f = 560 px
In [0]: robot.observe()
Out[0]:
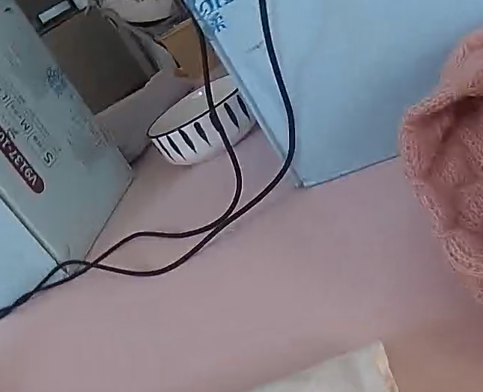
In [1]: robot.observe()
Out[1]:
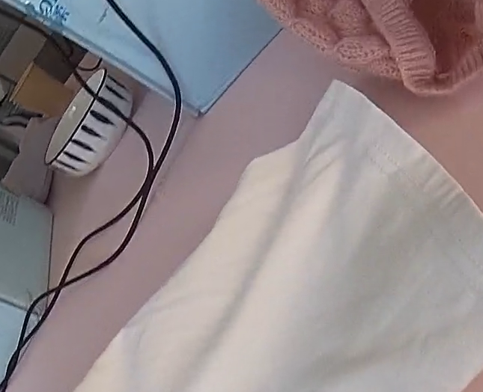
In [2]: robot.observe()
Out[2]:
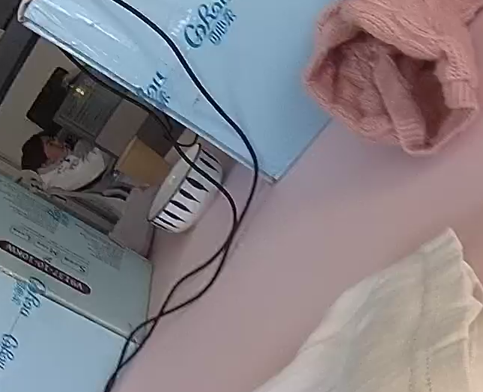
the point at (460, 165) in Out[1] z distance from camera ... 19.9 cm
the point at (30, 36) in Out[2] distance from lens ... 53.1 cm
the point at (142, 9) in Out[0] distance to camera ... 265.2 cm
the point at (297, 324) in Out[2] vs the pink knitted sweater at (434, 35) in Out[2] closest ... the pink knitted sweater at (434, 35) in Out[2]
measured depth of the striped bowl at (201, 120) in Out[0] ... 49.3 cm
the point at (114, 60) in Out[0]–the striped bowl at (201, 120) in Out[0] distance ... 351.6 cm
